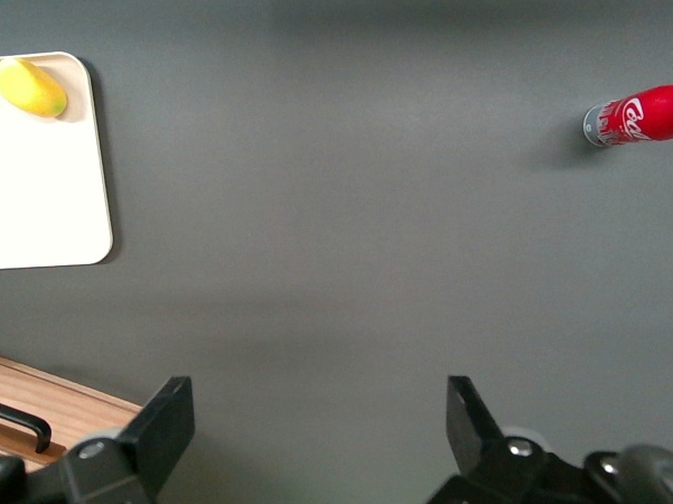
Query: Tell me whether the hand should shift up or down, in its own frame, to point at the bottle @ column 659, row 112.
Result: up
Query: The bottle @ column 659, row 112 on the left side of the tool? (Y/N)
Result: N
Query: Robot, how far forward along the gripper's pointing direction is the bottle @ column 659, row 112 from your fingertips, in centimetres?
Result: approx. 25.6 centimetres
